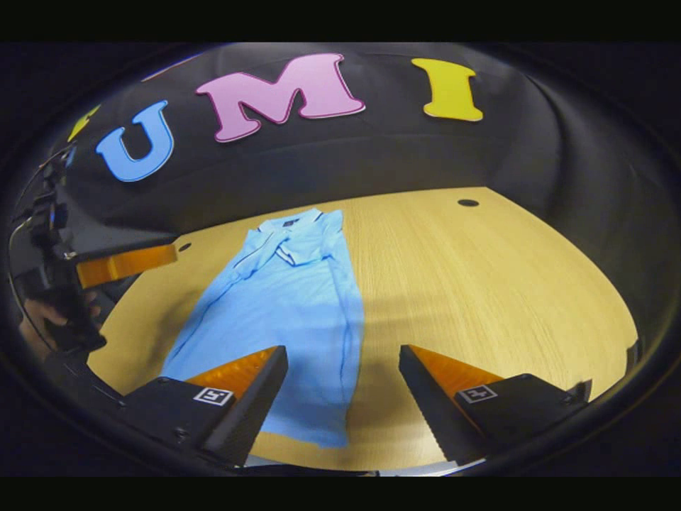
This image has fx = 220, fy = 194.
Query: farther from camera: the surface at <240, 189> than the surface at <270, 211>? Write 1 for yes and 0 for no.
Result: 0
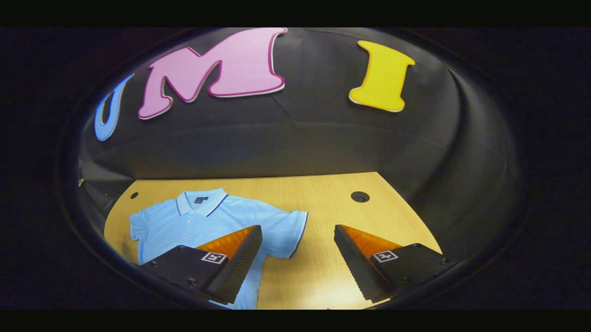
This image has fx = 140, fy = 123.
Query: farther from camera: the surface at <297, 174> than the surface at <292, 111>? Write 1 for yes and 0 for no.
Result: 1
